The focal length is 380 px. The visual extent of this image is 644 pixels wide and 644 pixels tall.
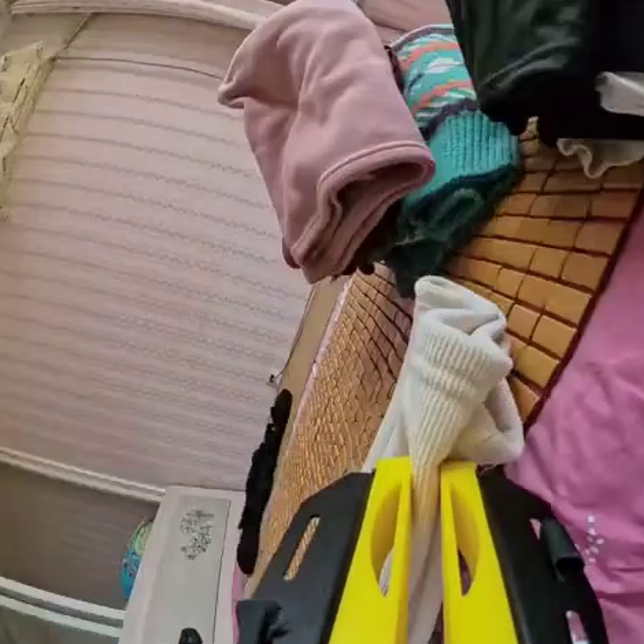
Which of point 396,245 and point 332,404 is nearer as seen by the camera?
point 396,245

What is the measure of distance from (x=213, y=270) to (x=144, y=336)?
1.912 ft

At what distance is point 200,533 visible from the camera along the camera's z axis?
220.3cm

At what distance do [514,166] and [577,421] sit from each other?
0.32 metres

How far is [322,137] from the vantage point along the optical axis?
1.483 ft

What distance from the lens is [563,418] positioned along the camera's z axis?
0.21 meters

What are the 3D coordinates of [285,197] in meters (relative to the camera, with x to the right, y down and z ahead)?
(-0.054, -0.171, 0.546)

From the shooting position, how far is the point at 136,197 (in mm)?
2191

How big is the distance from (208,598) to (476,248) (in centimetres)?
215.8

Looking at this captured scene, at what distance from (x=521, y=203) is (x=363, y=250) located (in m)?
0.25

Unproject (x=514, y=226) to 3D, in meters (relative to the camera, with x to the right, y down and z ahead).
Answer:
(0.188, -0.109, 0.372)

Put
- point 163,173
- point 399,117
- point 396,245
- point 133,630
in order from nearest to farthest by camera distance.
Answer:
1. point 399,117
2. point 396,245
3. point 133,630
4. point 163,173

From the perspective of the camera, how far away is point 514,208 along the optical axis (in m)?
0.39

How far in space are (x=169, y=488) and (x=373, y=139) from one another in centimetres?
284.1

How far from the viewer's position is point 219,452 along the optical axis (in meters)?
2.66

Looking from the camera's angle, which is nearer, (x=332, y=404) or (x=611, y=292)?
(x=611, y=292)

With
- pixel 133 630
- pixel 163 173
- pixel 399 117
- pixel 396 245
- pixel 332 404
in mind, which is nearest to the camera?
pixel 399 117

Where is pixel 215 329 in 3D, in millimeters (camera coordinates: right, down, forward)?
(-661, 22, 2457)

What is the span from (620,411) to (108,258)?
8.440ft

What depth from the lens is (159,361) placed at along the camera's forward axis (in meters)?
2.44

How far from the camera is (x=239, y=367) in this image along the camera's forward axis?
254.2cm

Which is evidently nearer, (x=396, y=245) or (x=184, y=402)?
(x=396, y=245)

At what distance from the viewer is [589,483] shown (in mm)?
172
